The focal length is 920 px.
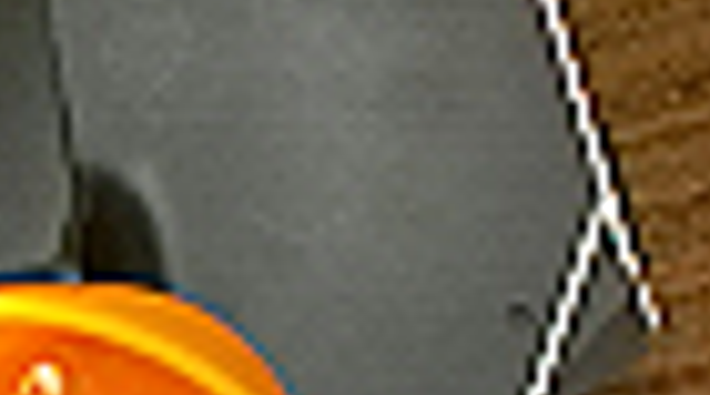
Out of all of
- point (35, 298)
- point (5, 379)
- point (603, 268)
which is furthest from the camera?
point (603, 268)

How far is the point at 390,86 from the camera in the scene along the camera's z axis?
41.8cm

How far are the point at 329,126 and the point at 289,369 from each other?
11.0cm

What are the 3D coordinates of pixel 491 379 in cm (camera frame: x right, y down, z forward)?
(5.3, 7.4, 39.8)

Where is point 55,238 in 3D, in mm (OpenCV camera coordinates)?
(-154, 22, 456)

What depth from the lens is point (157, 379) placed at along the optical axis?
6.26 inches

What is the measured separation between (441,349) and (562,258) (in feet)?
0.205

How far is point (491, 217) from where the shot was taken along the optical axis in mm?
406

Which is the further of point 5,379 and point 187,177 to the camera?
point 187,177

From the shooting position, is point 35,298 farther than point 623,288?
No

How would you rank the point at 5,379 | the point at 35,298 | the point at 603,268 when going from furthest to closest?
the point at 603,268 → the point at 5,379 → the point at 35,298

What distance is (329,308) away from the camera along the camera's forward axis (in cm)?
41.1

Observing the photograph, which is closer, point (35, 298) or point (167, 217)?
point (35, 298)

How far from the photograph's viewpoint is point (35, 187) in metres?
0.463

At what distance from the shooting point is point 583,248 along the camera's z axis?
0.403 m

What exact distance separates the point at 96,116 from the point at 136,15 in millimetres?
54

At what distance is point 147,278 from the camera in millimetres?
411

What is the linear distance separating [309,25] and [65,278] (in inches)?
6.55

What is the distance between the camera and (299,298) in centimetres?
41.3

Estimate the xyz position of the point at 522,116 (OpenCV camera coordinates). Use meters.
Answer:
(0.069, -0.035, 0.410)

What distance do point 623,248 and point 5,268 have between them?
0.294 meters

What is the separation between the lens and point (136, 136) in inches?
16.90

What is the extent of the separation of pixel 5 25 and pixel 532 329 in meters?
0.316
